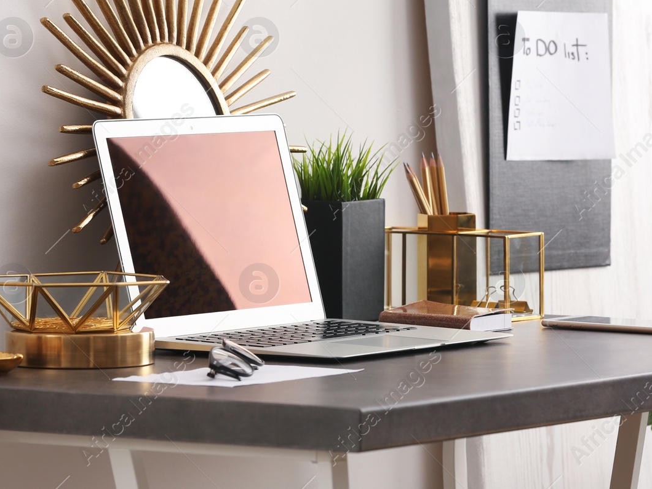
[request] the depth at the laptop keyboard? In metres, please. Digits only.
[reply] 1.7
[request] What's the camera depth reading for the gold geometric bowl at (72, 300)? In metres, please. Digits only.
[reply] 1.5
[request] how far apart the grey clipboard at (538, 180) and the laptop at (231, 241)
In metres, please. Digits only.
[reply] 0.5
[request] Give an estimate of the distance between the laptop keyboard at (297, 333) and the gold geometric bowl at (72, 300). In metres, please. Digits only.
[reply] 0.2
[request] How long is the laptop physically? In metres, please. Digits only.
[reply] 0.3
